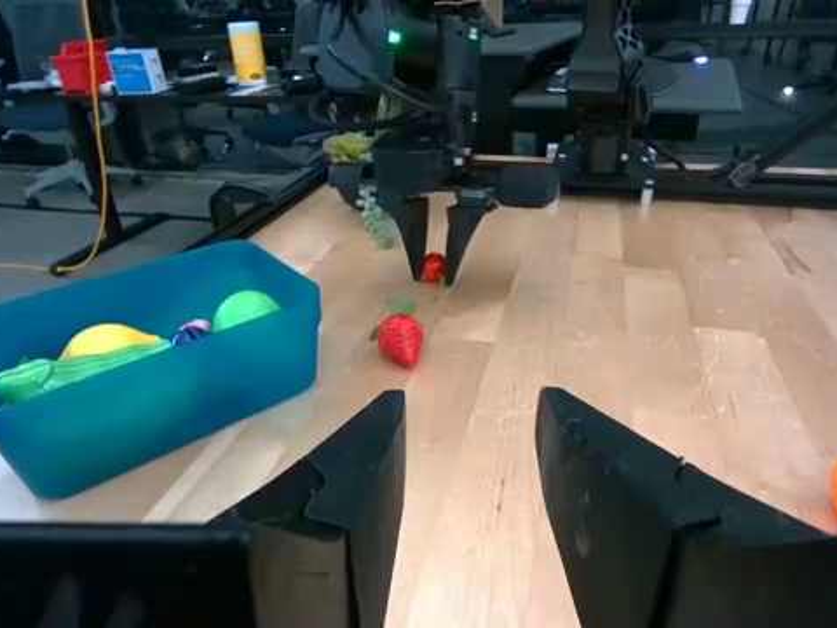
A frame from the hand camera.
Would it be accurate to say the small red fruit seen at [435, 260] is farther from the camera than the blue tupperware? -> yes
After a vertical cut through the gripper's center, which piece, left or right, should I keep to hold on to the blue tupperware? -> left
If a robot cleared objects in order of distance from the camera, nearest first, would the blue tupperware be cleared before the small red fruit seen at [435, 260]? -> yes
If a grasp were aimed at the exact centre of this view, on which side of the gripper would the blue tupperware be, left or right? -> left
